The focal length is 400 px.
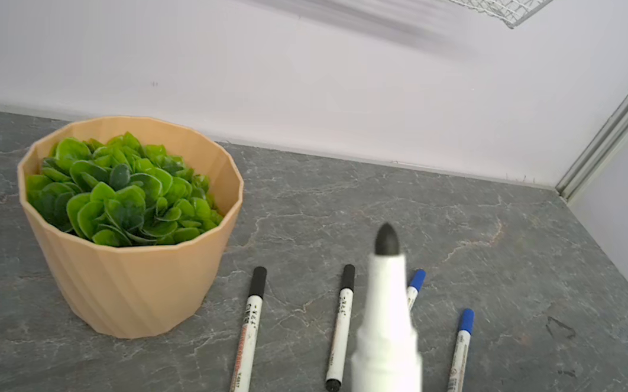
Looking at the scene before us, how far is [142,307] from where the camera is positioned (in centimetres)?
30.5

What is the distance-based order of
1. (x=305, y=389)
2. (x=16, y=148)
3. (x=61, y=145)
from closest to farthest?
(x=61, y=145) < (x=305, y=389) < (x=16, y=148)

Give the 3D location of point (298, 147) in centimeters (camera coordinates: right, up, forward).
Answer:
(-1.8, 6.7, 61.7)

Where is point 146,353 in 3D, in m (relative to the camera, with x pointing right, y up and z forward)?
(-0.131, -0.119, 0.341)

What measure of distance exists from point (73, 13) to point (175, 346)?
35.6 cm

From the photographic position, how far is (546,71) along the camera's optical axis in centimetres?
62.0

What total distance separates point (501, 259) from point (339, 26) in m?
0.379

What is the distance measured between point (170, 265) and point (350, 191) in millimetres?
323

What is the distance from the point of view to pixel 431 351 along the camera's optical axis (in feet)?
1.328

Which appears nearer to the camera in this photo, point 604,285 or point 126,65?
point 126,65

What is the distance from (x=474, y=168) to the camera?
2.378 ft

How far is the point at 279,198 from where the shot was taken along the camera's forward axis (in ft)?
1.686

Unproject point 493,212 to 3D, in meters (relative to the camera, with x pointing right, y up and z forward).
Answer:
(0.302, -0.026, 0.628)

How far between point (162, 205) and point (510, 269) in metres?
0.465

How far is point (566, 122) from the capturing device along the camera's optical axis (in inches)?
27.31

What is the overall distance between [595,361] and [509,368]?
14.6 centimetres

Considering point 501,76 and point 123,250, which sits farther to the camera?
point 501,76

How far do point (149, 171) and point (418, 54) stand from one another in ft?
1.363

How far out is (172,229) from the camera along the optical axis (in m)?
0.287

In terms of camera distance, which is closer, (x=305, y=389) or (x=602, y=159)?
(x=305, y=389)

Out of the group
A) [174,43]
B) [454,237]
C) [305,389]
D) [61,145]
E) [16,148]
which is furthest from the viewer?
[454,237]

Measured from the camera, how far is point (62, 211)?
0.913 feet

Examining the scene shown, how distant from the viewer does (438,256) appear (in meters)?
0.515
